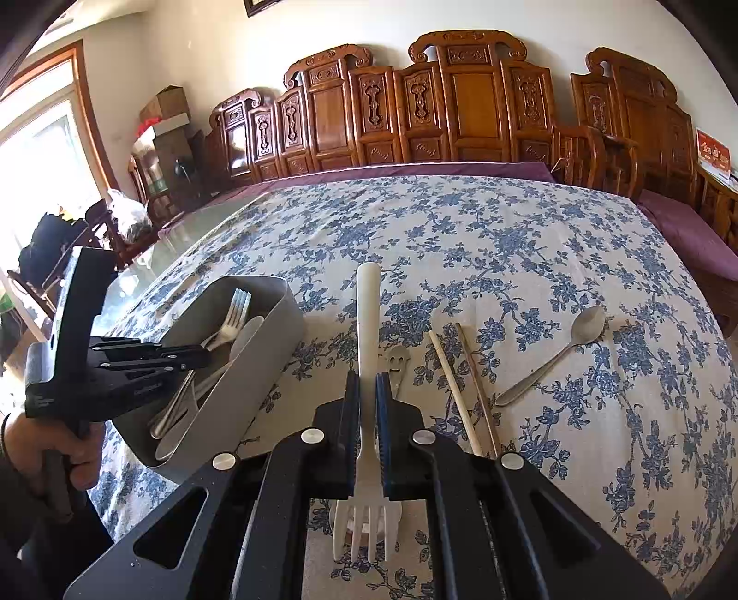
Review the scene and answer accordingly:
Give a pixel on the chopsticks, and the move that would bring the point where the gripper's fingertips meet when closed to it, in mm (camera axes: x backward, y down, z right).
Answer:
(456, 392), offset (-67, 23, 64)

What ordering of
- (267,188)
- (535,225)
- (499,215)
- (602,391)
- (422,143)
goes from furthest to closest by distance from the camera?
(267,188) → (422,143) → (499,215) → (535,225) → (602,391)

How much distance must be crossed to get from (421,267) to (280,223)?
342 millimetres

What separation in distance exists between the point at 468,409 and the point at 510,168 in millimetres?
1049

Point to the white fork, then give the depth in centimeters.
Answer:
[368, 323], 13.1 centimeters

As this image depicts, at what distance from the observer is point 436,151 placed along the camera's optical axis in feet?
3.541

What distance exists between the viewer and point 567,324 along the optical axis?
219 mm

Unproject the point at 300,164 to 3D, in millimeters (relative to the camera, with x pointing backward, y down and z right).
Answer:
(-1373, -803, -363)

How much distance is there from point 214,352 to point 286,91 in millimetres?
1564

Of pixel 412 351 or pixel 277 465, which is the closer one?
pixel 277 465

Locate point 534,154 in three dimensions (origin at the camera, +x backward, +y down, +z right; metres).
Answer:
(-0.897, -0.649, 0.694)

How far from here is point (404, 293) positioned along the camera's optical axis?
29.7 cm

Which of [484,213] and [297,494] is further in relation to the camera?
[484,213]

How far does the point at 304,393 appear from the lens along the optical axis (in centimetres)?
22.7

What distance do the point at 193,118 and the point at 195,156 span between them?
34.1 centimetres

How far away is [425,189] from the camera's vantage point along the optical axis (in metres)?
0.517

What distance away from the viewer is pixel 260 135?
137.8 centimetres

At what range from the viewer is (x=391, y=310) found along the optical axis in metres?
0.280

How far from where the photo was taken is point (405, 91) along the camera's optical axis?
984mm
